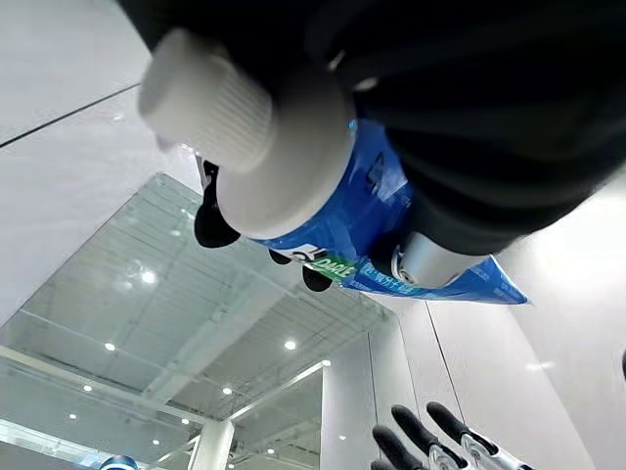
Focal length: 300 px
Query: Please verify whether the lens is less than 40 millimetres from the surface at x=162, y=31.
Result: Nope.
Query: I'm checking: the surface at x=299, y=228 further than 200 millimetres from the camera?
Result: Nope.
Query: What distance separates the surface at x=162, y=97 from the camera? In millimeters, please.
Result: I'd say 61 millimetres.
